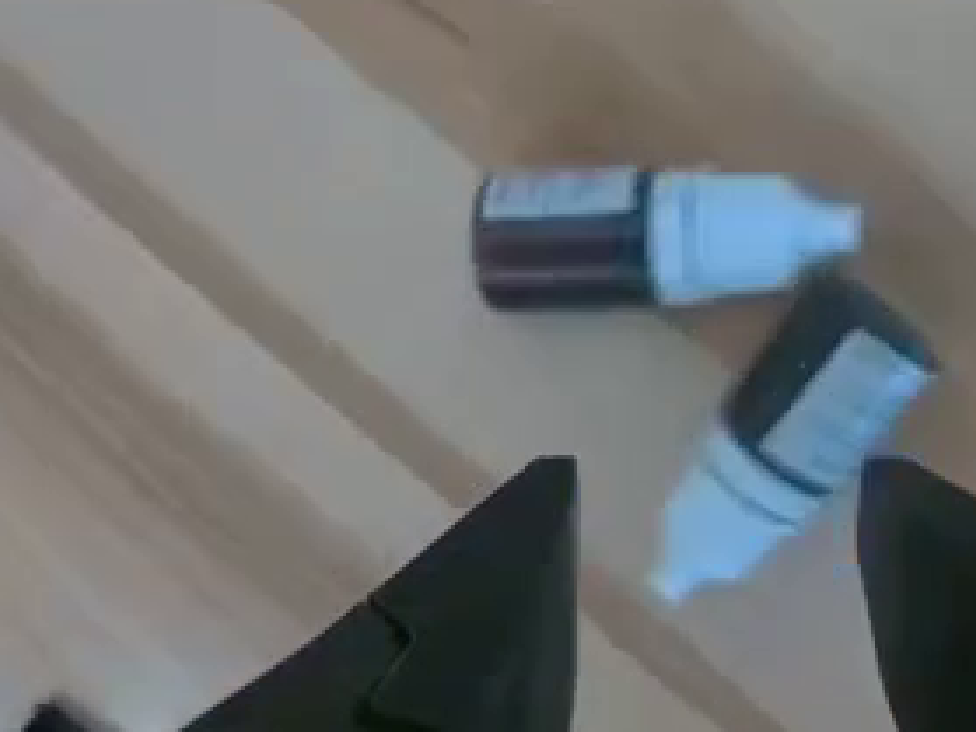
Query: the spot where the small dark food coloring bottle at (613, 232) is: what camera-relative move (left/right, up/down, forward/back) gets the white cap at (743, 229) there? I need it in mm.
Result: 16 millimeters to the left / 0 millimeters down / 0 millimeters forward.
Query: Would the robot find the small dark food coloring bottle too wide for its fingers, which open to 30 millimeters?
Result: No.
Query: Would the robot find the white cap at (743, 229) too wide for its fingers, which open to 30 millimeters?
Result: No.
